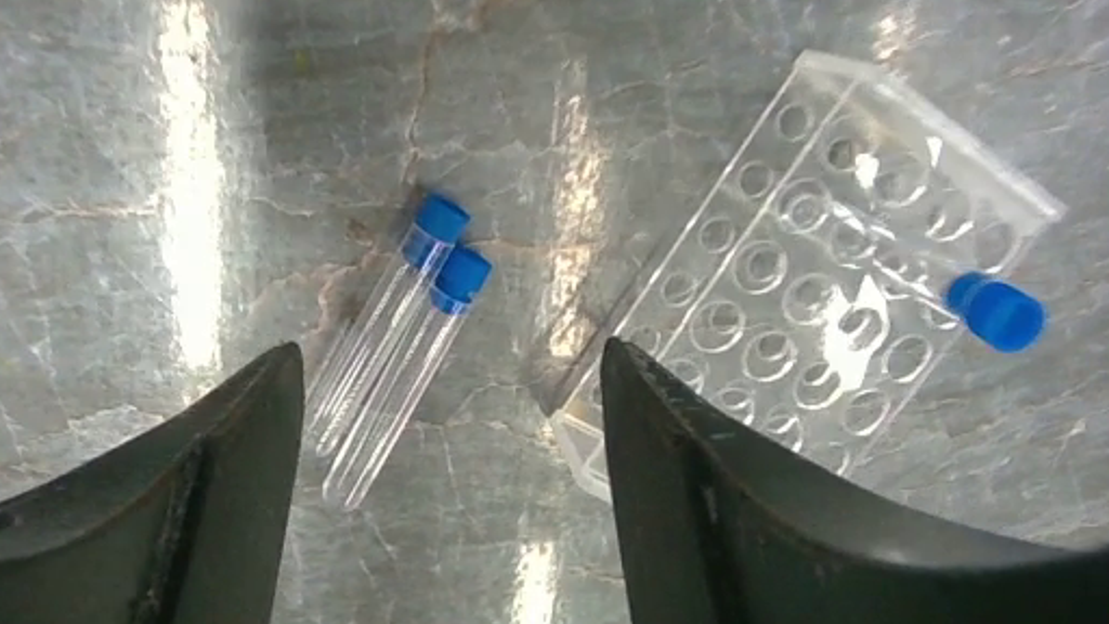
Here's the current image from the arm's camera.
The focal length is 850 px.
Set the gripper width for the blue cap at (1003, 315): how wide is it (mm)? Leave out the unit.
12
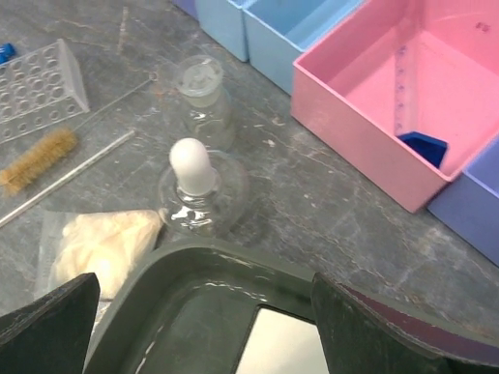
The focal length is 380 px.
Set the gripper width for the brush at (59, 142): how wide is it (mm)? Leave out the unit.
26
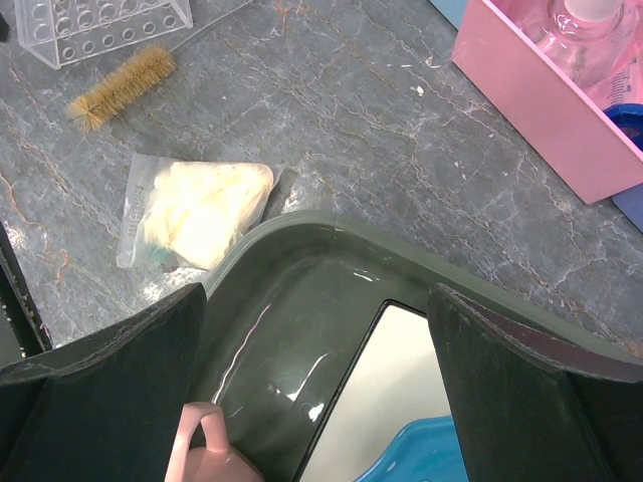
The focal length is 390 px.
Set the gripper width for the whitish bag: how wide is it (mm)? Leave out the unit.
103
